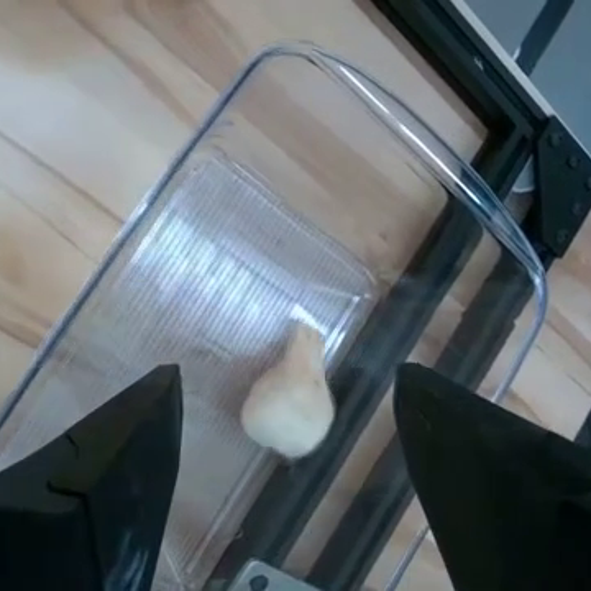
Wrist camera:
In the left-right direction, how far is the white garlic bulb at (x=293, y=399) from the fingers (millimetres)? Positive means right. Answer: 14
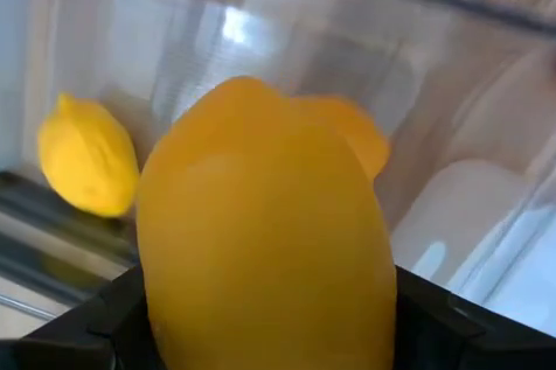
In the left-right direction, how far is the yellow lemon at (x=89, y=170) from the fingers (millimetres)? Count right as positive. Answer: -83
